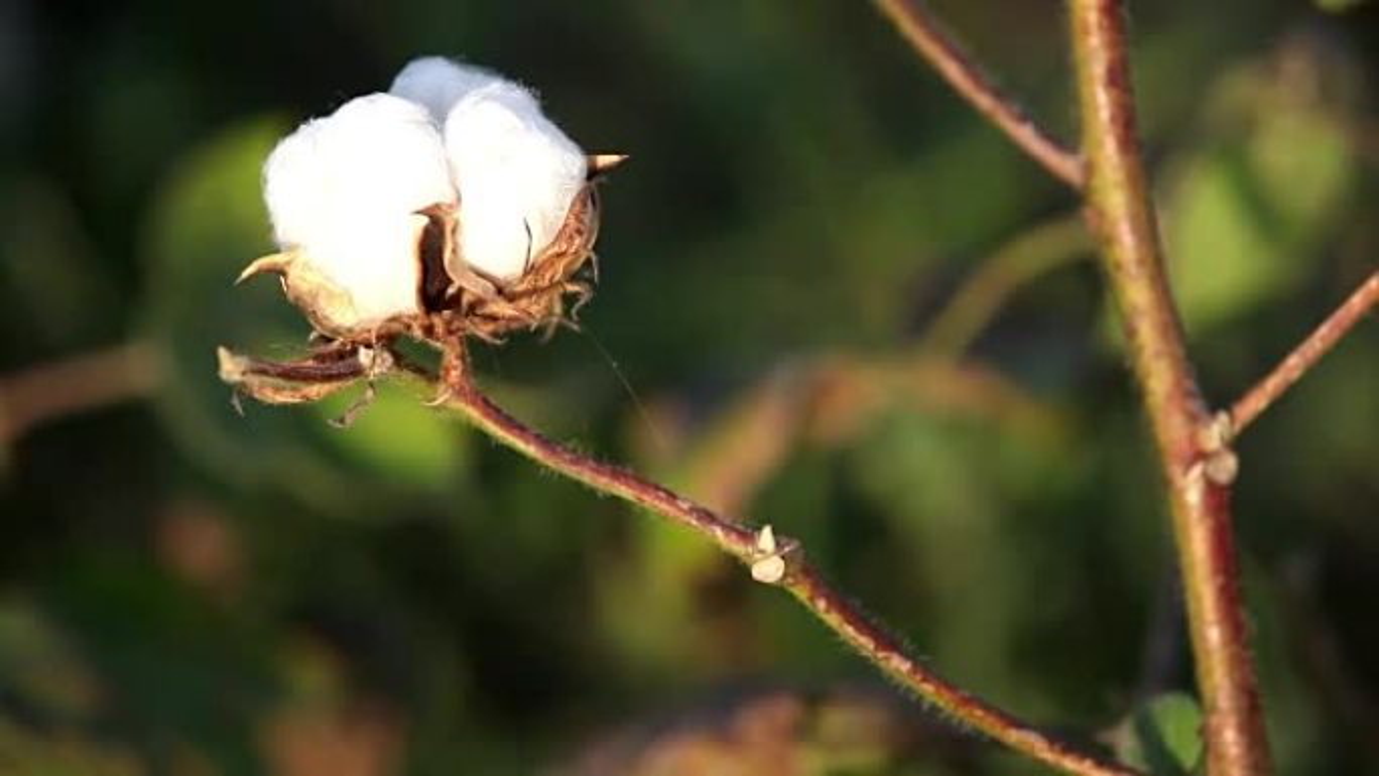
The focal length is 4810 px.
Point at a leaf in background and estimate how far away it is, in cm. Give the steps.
Position in the image: (1259, 190)
Opposite edges: (1202, 329), (1315, 53)
Size in pixels = √((1315 − 1202)² + (329 − 53)²) = 298 px
True size ≈ 7.1 cm
Depth = focal length × true size / size in pixels = 4810 × 7.1 / 298 = 114.6 cm
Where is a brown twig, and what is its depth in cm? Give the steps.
Position in the image: (1003, 283)
Opposite edges: (922, 351), (1079, 218)
Size in pixels = √((1079 − 922)² + (351 − 218)²) = 206 px
True size ≈ 4.9 cm
Depth = focal length × true size / size in pixels = 4810 × 4.9 / 206 = 114.4 cm
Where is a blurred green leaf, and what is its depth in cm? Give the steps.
Position in the image: (267, 327)
Opposite edges: (166, 186), (375, 512)
Size in pixels = √((375 − 166)² + (512 − 186)²) = 387 px
True size ≈ 9.4 cm
Depth = focal length × true size / size in pixels = 4810 × 9.4 / 387 = 116.8 cm
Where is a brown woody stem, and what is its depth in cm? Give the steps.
Position in the image: (1305, 355)
Opposite edges: (1230, 428), (1377, 283)
Size in pixels = √((1377 − 1230)² + (428 − 283)²) = 206 px
True size ≈ 3.7 cm
Depth = focal length × true size / size in pixels = 4810 × 3.7 / 206 = 86.4 cm
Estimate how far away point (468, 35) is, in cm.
148.2
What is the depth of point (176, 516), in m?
1.35
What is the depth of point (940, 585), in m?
1.25
